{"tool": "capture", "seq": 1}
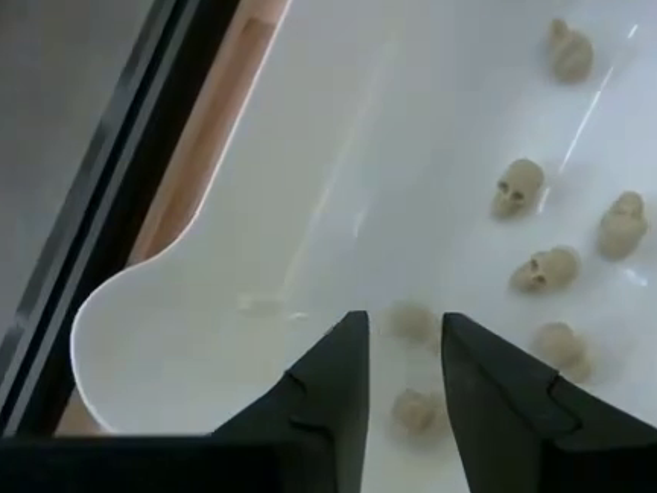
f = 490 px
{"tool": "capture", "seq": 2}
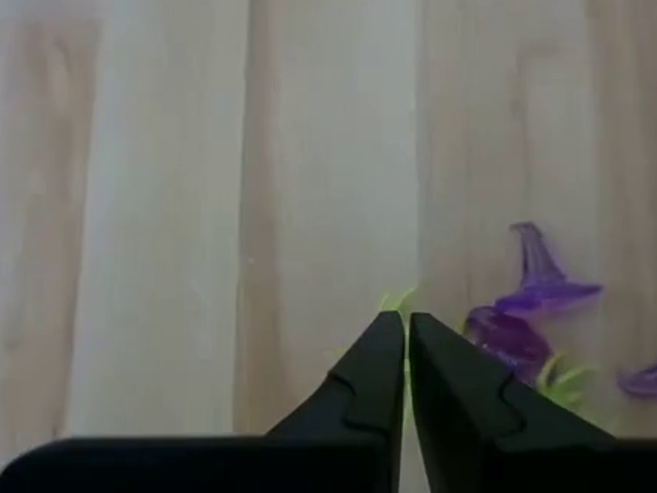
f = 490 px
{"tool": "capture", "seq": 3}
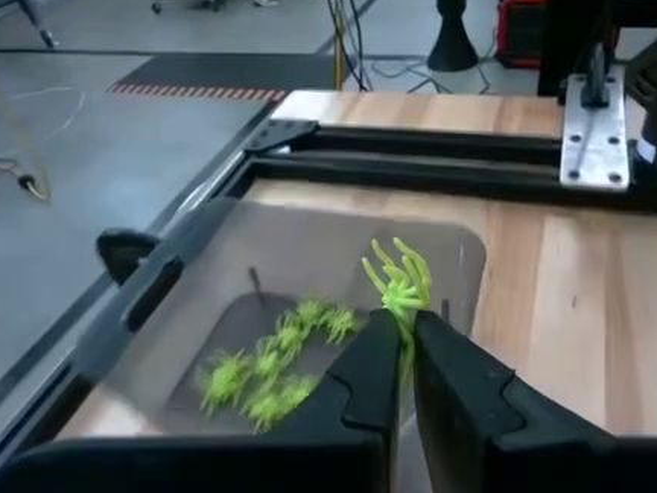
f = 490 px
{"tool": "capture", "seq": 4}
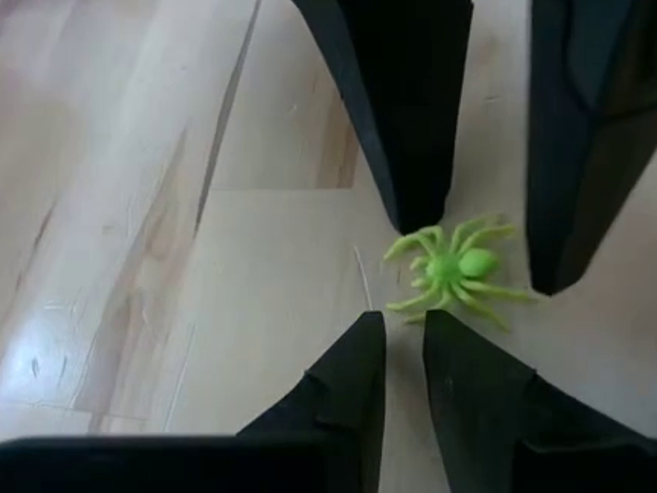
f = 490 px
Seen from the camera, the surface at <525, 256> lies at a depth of 107mm.
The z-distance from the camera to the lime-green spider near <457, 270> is 108mm.
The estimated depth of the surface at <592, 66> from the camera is 61mm.
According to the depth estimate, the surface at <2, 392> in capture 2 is 134mm from the camera.
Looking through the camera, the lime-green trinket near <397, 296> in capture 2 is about 121mm away.
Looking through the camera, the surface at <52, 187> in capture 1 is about 1440mm away.
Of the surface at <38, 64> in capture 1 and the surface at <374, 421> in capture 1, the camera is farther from the surface at <38, 64> in capture 1.
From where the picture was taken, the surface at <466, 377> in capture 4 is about 75mm away.
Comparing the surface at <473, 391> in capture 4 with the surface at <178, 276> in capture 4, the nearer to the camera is the surface at <473, 391> in capture 4.
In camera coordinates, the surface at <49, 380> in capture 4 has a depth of 134mm.
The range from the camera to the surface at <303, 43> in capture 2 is 134mm.
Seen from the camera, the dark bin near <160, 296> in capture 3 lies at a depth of 311mm.
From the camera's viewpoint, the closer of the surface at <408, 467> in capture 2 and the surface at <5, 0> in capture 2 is the surface at <408, 467> in capture 2.
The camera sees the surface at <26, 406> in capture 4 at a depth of 133mm.
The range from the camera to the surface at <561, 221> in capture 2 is 117mm.
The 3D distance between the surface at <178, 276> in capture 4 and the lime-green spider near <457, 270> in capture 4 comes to 73mm.
